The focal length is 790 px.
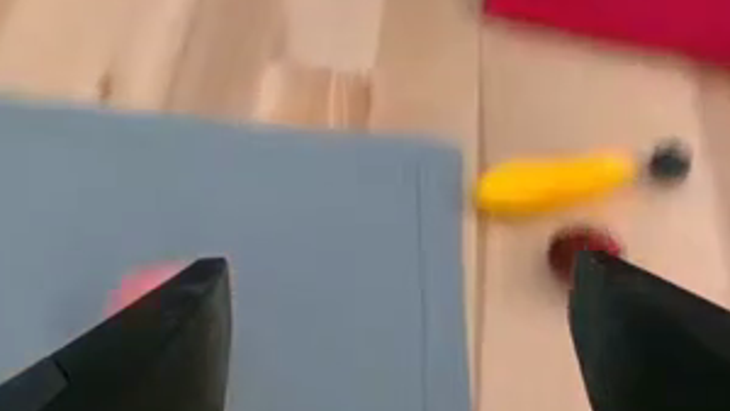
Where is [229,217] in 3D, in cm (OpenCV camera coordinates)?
(-4.8, 0.4, 27.5)

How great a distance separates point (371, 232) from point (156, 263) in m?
0.074

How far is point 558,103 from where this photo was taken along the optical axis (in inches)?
12.91

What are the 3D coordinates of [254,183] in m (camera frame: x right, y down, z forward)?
(-0.040, -0.008, 0.285)

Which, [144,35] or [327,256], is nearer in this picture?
[327,256]

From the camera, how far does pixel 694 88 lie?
0.343 metres

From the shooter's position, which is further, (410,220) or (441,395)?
(410,220)

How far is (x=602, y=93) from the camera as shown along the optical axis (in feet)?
1.095

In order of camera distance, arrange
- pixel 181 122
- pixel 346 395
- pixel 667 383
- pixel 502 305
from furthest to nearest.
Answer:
1. pixel 181 122
2. pixel 502 305
3. pixel 346 395
4. pixel 667 383

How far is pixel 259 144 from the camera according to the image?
29.5 cm

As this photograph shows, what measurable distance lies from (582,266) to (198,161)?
0.204 m

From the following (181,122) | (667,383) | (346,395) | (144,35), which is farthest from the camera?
(144,35)

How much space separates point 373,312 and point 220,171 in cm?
7.7

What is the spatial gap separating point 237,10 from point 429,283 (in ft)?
0.486

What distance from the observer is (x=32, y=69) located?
0.302 metres

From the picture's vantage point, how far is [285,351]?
0.251 metres

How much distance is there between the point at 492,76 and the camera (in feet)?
1.087

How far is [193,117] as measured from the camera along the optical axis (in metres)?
0.299

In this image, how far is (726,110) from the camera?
1.107 ft

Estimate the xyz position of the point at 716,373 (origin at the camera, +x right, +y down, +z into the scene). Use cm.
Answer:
(3.2, 1.5, 7.5)

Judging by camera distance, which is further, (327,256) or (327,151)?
(327,151)

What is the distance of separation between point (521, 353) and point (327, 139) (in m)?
0.105

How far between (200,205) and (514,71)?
0.146 metres
